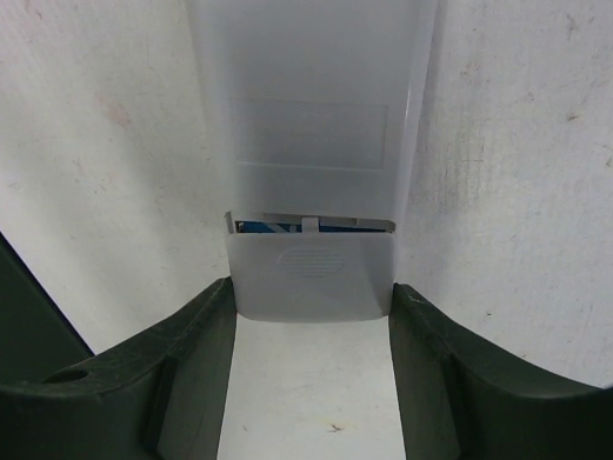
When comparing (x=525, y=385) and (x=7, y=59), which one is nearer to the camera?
(x=525, y=385)

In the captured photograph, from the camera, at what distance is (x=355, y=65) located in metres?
0.102

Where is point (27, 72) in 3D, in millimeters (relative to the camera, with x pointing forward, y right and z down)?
(132, -79, -44)

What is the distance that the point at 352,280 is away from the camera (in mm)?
139

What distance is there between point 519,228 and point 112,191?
13.5 cm

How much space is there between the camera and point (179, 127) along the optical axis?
0.453 ft

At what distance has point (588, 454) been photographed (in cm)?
4.4

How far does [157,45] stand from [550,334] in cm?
17.1

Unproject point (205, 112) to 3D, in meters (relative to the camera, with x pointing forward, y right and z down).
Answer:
(0.118, -0.025, -0.030)

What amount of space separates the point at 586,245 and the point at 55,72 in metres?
0.170

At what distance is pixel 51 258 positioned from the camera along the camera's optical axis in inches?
7.16

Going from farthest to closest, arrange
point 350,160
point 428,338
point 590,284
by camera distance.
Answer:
point 590,284
point 350,160
point 428,338

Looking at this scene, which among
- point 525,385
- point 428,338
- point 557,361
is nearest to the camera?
point 525,385

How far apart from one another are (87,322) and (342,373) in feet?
0.381

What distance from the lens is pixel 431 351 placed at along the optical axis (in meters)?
0.092

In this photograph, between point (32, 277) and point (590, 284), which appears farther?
point (32, 277)

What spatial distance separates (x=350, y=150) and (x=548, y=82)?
0.055 m

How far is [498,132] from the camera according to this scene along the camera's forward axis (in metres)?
0.127

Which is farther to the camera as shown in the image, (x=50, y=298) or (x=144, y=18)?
(x=50, y=298)

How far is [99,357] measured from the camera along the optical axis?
0.285ft

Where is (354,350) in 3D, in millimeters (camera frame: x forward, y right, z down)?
(197, 21, 51)

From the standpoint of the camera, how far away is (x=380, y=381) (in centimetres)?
21.1

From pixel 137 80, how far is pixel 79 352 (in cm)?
15.0
